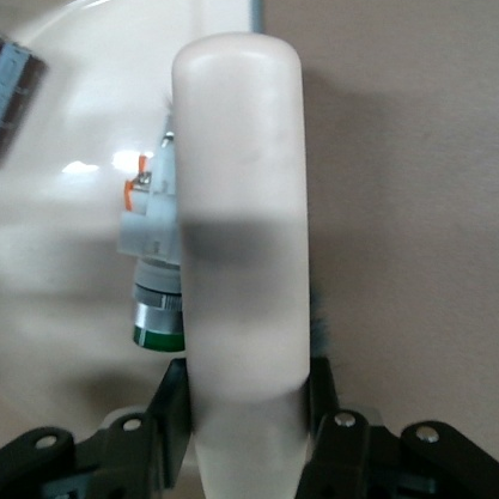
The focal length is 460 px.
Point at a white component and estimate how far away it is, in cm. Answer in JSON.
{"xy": [238, 115], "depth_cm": 13.0}
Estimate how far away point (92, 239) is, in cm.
20.5
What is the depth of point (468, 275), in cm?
17.3
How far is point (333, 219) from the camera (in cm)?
18.3
